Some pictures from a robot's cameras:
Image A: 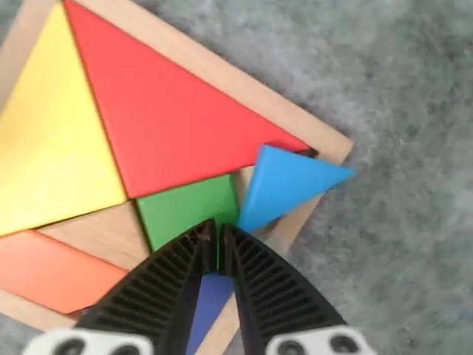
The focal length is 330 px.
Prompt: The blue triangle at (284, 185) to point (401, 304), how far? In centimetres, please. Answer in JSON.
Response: {"value_cm": 8.2}

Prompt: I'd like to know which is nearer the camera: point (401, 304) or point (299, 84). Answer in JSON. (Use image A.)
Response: {"value": "point (299, 84)"}

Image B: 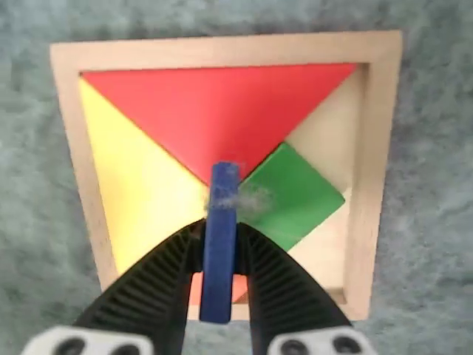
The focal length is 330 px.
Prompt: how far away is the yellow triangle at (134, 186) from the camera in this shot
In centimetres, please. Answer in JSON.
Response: {"value_cm": 14.1}

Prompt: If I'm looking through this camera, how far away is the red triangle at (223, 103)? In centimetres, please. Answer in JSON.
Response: {"value_cm": 12.4}

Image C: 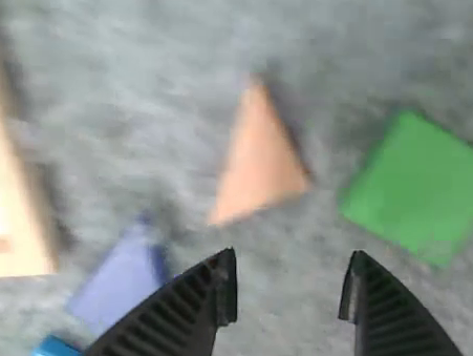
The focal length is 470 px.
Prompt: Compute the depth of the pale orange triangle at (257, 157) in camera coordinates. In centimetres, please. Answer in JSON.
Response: {"value_cm": 13.6}

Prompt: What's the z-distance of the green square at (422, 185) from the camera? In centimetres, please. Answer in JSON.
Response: {"value_cm": 13.0}

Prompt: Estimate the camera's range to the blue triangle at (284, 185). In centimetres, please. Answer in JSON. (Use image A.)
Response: {"value_cm": 12.2}

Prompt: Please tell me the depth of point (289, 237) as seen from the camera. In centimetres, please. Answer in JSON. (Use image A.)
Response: {"value_cm": 13.3}

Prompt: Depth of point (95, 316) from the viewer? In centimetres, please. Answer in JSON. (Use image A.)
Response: {"value_cm": 8.1}

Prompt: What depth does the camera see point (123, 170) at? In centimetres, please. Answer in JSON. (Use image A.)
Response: {"value_cm": 12.2}

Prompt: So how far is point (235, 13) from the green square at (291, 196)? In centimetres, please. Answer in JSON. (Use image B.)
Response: {"value_cm": 7.1}

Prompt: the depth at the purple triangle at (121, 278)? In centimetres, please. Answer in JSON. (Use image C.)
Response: {"value_cm": 15.8}

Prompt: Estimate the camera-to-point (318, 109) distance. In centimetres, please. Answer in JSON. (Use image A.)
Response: {"value_cm": 13.1}

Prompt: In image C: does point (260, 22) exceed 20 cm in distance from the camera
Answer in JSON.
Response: {"value": false}

